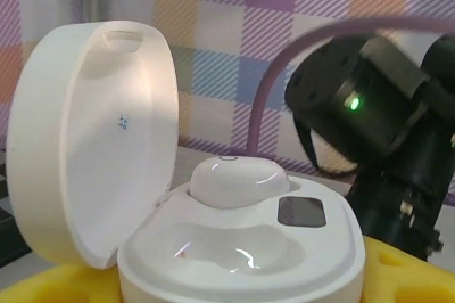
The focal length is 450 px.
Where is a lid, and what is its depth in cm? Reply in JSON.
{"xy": [92, 129], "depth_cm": 7.6}
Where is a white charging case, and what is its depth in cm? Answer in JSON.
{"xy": [246, 288], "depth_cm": 5.5}
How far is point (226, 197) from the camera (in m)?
0.086
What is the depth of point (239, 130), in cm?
84.6
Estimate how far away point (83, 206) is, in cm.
6.8
